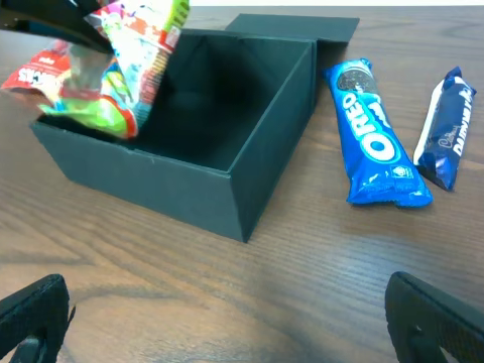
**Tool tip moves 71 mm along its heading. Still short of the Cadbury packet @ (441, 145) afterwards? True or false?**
true

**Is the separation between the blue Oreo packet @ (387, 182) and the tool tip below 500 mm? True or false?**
true

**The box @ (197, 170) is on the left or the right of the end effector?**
left

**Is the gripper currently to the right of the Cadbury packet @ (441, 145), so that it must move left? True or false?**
false

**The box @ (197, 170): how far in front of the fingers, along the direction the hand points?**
0.123 m

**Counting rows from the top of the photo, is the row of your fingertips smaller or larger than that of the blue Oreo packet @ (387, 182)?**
larger

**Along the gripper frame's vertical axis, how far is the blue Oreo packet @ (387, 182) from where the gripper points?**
0.030 m down

